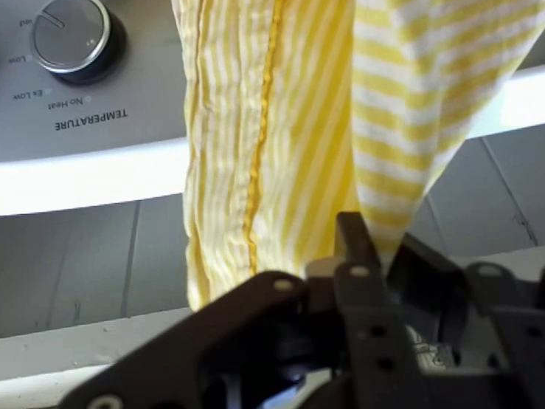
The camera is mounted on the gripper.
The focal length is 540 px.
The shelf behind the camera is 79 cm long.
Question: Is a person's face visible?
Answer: No, no face is visible.

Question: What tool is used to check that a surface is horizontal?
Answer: A spirit level

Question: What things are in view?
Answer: Striped cloth, black gripper, control panel with a knob, gray boards

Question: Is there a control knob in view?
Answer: Yes, there is a round knob on the panel at the upper left.

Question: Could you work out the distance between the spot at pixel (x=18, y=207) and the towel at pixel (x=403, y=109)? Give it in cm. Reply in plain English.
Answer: roughly 28.0 centimeters

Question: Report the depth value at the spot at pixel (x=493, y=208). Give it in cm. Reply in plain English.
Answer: Close to 55.0 centimeters.

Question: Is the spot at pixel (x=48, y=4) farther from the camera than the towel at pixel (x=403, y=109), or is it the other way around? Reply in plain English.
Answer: The spot at pixel (x=48, y=4) is the farther one.

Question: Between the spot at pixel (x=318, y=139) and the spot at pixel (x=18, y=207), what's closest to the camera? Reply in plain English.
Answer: Should be the spot at pixel (x=318, y=139).

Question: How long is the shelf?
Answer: 79 cm

